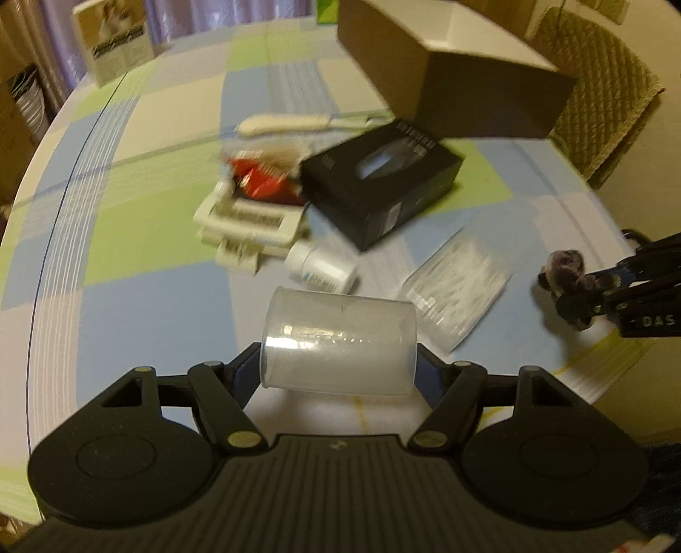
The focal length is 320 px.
<question>which one is more distant point <464, 131> or point <428, 32></question>
<answer>point <428, 32></answer>
<question>Find the depth of point <377, 328>. Report lengths in cm. Digits only.</question>
<answer>14.4</answer>
<question>Need depth of point <328, 423> from the camera. Report lengths in cm. Digits only.</question>
<answer>18.8</answer>
<question>I'd like to know how much farther point <130, 257> is than point <307, 449> from where the camera is. Report lengths in cm. Digits only.</question>
<answer>18.4</answer>
<question>How far does the camera sit from point <311, 415> in cm? Digits only.</question>
<answer>19.1</answer>
